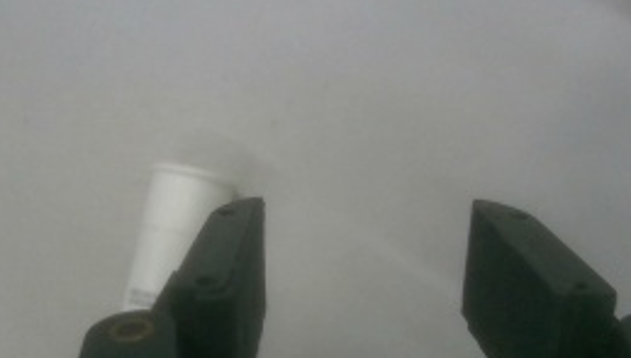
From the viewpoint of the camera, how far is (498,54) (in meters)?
0.165

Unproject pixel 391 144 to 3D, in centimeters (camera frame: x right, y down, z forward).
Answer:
(2.3, -1.0, 16.5)

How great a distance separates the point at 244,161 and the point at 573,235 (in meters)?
0.101

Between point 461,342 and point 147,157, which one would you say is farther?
point 147,157

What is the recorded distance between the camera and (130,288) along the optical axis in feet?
0.478

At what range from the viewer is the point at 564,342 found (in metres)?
0.068

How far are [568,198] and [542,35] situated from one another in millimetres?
52

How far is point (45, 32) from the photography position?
0.200 meters

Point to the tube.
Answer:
[169,230]

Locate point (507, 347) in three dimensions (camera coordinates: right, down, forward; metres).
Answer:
(0.030, 0.026, 0.080)

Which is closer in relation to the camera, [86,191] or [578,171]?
[578,171]

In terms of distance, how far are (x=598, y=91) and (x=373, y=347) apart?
100 mm

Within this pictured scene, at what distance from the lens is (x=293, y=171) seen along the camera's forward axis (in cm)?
16.9

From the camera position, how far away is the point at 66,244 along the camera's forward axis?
0.178 m

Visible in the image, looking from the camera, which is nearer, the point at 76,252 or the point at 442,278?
the point at 442,278

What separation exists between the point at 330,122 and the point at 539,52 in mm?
68

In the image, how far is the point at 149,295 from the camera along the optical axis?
0.469ft

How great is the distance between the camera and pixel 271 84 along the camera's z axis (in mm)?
178
